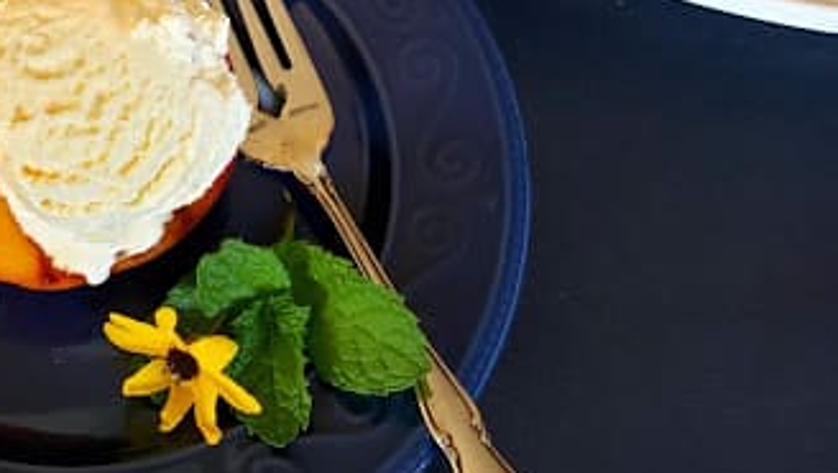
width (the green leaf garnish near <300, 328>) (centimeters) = 5
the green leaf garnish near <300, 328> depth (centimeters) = 45
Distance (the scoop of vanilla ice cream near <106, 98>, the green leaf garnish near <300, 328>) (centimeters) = 6
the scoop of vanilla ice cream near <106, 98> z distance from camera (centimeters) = 46
